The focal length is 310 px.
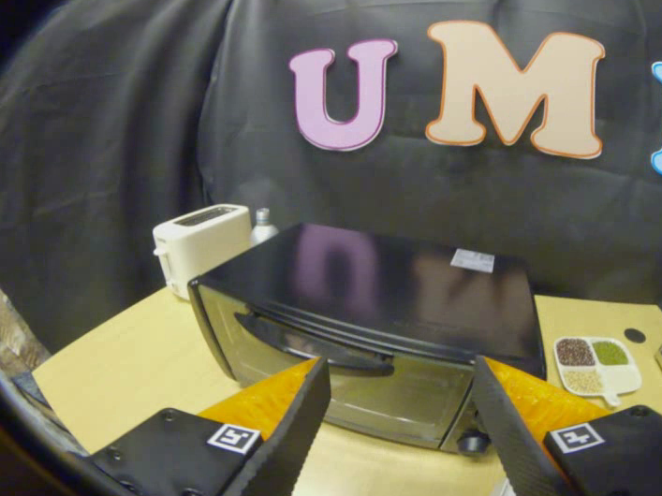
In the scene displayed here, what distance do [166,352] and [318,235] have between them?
35.2 centimetres

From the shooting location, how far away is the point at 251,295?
0.893 ft

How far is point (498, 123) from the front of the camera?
0.48 m

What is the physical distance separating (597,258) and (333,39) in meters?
0.85

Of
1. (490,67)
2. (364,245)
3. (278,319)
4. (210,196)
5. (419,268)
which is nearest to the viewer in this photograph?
(278,319)

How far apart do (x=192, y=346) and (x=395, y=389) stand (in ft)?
1.23

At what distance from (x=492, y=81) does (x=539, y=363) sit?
1.850ft

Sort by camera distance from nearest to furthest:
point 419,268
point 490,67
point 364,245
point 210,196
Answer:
point 419,268 < point 364,245 < point 490,67 < point 210,196

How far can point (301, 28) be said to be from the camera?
0.61 metres

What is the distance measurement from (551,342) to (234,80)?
107.8 cm

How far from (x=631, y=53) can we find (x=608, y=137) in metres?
0.25

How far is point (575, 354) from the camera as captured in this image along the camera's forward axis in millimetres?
347

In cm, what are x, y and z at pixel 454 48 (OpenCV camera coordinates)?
(21.0, -45.7, 44.7)

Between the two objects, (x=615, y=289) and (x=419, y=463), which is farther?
(x=615, y=289)

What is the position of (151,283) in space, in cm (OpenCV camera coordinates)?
(-57.4, 12.3, 83.6)

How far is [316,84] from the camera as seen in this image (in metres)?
0.65

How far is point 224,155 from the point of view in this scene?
879mm

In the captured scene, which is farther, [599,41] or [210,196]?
[210,196]

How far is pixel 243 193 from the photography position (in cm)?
90.2

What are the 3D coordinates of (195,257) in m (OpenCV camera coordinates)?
(-0.268, 0.022, 0.558)

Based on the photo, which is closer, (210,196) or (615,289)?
(615,289)

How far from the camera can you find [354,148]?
675 mm

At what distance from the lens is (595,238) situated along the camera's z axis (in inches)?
18.11
